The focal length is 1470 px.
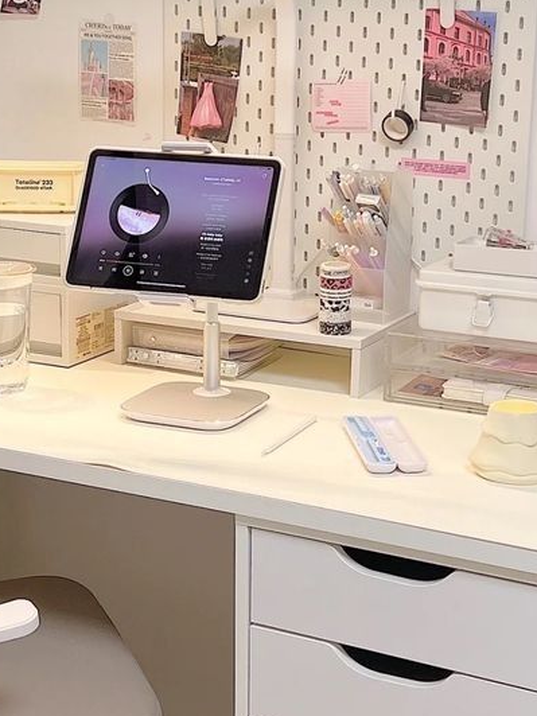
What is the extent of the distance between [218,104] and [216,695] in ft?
3.49

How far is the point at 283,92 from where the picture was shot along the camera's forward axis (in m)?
2.36

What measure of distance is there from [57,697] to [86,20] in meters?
1.25

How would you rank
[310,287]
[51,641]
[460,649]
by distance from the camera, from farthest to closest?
1. [310,287]
2. [51,641]
3. [460,649]

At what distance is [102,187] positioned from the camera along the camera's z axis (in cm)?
210

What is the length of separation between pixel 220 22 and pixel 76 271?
0.62 meters

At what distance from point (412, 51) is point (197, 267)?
22.2 inches

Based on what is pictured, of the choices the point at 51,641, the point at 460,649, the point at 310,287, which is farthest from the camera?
the point at 310,287

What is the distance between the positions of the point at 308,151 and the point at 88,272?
0.53 metres

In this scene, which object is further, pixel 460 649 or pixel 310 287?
pixel 310 287

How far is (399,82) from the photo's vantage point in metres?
2.34

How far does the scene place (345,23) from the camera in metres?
2.36

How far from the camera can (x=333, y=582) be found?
175 centimetres

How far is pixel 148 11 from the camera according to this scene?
2526 millimetres

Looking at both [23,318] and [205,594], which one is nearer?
[23,318]

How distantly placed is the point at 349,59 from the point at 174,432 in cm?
74

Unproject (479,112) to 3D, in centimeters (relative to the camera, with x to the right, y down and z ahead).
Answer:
(33, -38, 228)

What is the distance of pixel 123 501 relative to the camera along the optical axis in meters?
2.73

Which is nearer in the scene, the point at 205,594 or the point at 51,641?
the point at 51,641

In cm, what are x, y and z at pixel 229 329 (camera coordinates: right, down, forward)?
(-6, -4, 225)

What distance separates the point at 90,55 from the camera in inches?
103

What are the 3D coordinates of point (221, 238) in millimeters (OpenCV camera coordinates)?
(-65, -165, 2026)

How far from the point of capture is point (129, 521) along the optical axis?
107 inches
